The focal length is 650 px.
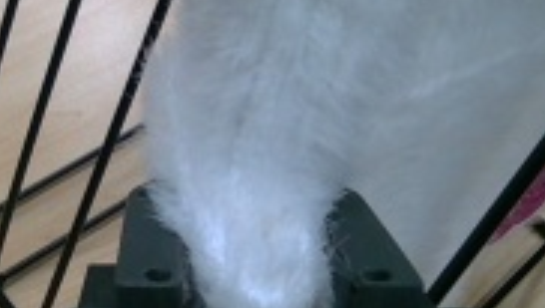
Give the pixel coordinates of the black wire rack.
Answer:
(46, 91)

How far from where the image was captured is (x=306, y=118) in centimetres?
9.3

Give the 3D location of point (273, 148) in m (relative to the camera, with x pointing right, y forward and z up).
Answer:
(0.000, 0.092, 0.001)

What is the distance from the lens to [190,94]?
0.290ft

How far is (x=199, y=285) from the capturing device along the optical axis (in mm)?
84

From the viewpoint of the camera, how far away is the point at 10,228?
0.815 feet

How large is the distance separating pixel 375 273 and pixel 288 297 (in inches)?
0.45

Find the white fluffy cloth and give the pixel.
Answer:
[375,16]

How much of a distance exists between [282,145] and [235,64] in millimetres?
13

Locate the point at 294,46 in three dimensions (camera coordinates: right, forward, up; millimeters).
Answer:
(3, 88, 14)

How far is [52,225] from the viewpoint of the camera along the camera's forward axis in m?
0.253

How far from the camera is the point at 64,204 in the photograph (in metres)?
0.261

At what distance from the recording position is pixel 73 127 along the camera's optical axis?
0.957ft

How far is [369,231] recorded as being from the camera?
91 millimetres
